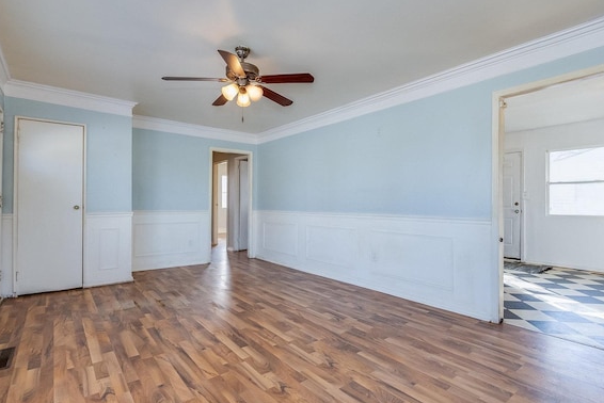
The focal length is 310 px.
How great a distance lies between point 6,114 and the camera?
3626 mm

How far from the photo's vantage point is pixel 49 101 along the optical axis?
3.87 m

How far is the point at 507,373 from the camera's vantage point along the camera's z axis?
202 cm

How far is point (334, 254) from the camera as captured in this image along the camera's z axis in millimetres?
4630

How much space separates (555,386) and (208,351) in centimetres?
229

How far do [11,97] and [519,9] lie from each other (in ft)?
16.7

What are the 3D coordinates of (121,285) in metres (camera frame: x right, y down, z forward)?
(-2.42, 1.13, 4.21)

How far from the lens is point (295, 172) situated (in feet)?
17.7

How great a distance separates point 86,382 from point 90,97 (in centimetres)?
352

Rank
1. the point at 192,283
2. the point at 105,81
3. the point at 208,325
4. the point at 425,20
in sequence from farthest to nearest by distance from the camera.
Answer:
1. the point at 192,283
2. the point at 105,81
3. the point at 208,325
4. the point at 425,20

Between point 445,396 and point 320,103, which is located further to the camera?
point 320,103

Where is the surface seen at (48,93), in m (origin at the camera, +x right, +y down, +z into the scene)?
(-3.05, -1.30, 3.83)

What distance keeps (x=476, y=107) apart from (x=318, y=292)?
2.69 metres

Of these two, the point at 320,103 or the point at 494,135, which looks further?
the point at 320,103

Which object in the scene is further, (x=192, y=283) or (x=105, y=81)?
(x=192, y=283)

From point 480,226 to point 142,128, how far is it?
16.3 ft

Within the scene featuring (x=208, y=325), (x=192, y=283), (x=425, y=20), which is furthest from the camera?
(x=192, y=283)

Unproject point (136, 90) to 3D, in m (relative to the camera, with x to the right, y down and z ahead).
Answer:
(-2.00, -1.34, 3.83)

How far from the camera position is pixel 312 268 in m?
4.99

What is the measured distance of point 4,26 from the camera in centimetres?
250

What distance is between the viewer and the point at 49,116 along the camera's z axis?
3.88 meters

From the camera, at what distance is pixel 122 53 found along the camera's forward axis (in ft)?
9.60

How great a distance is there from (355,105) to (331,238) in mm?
1935
